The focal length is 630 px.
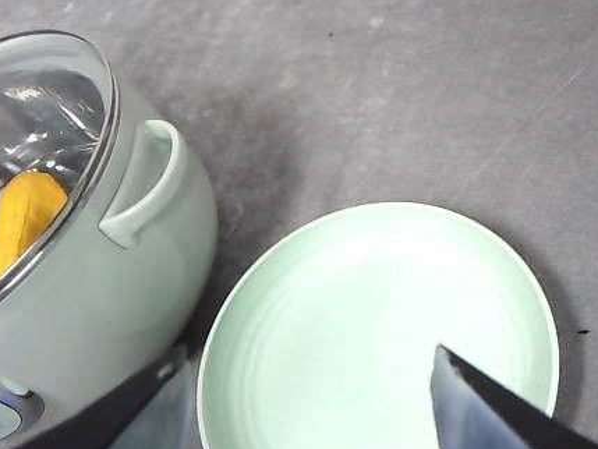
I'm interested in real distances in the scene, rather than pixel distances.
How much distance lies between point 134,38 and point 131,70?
0.051 m

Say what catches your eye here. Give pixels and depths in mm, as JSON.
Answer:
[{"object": "bare plate", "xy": [379, 374], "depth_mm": 347}, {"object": "corn", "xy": [24, 223], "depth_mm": 410}]

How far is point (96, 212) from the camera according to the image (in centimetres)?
32.5

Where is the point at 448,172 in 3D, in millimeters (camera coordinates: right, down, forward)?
(97, -34, 409)

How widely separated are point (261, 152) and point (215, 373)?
0.609 ft

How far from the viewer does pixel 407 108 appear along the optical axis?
45.3 cm

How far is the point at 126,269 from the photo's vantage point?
0.345 m

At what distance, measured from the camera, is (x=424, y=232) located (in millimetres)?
371

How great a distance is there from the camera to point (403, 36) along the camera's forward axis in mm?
495

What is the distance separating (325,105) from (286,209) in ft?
0.316

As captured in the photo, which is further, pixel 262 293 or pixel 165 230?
pixel 262 293

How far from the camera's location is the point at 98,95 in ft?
1.299

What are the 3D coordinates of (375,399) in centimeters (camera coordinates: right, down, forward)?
(4.2, 9.6, 34.0)

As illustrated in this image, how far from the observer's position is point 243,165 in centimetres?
48.7

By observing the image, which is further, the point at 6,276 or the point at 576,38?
the point at 576,38

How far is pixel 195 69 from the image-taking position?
1.900 ft

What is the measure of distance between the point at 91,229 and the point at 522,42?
317mm

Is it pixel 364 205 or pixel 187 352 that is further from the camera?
pixel 187 352
